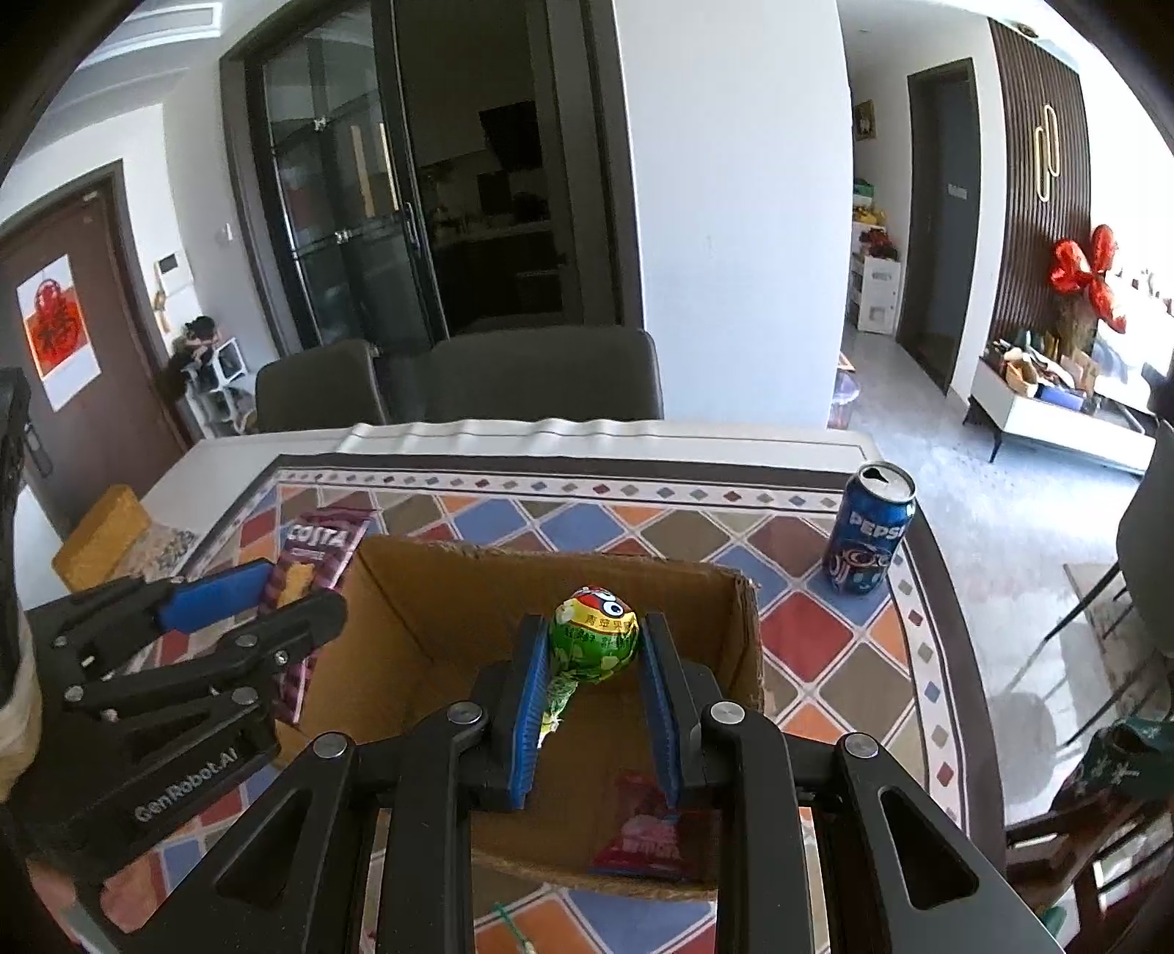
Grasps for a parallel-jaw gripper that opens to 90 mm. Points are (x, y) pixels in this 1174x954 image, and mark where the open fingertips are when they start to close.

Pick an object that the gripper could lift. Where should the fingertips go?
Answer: [[831, 493], [919, 532]]

